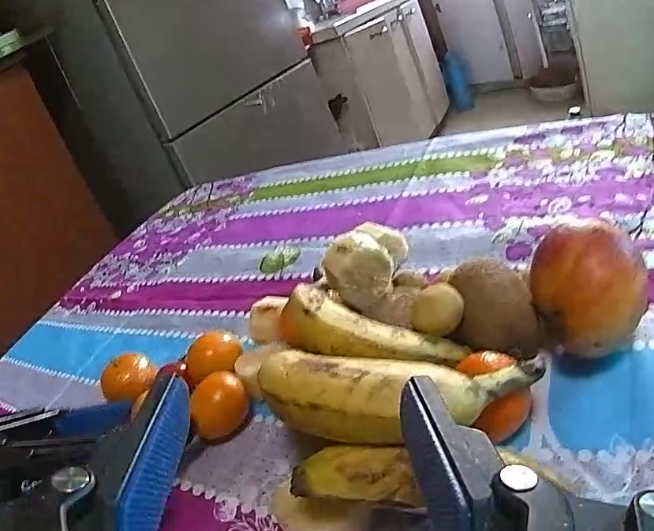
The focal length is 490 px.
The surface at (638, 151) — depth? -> 36.1 centimeters.
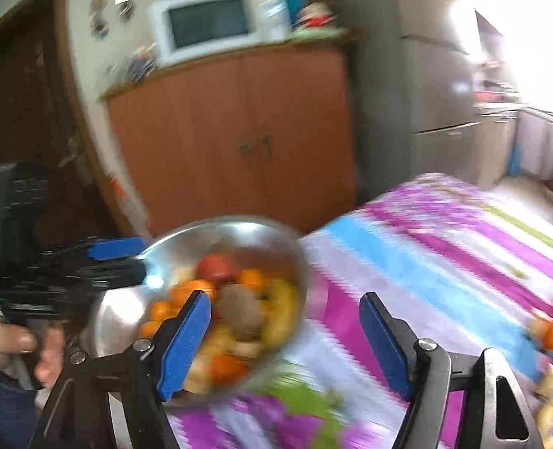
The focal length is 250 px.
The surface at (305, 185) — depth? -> 93.0 centimeters.
